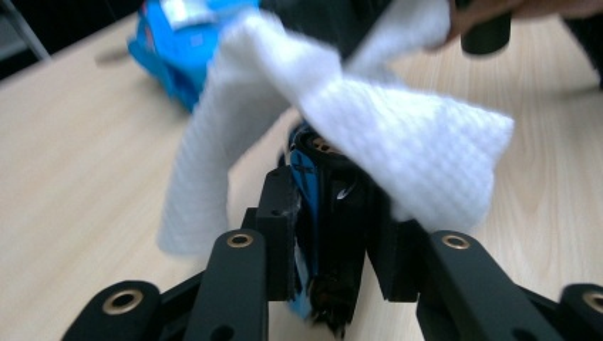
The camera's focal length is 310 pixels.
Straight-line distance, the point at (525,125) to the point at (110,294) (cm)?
About 28.7 cm apart.
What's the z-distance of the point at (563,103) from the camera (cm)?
Close to 25.7 cm.
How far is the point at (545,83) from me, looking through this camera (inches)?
Looks like 11.0 in.
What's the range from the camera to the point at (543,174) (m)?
Estimated at 0.205 m.
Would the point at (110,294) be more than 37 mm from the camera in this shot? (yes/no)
yes
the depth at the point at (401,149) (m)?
The depth is 0.068 m.
